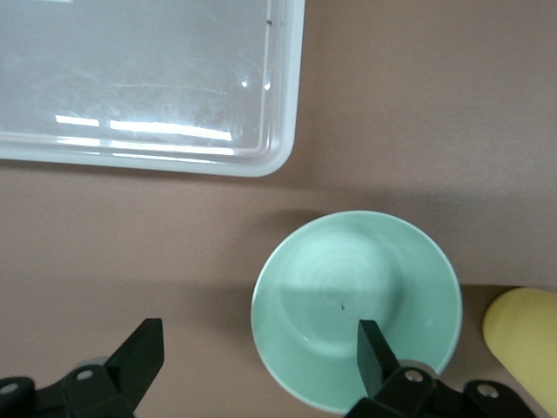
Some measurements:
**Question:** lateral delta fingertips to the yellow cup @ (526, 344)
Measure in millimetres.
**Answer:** right 157 millimetres

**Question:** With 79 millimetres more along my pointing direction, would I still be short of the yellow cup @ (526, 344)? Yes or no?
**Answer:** no

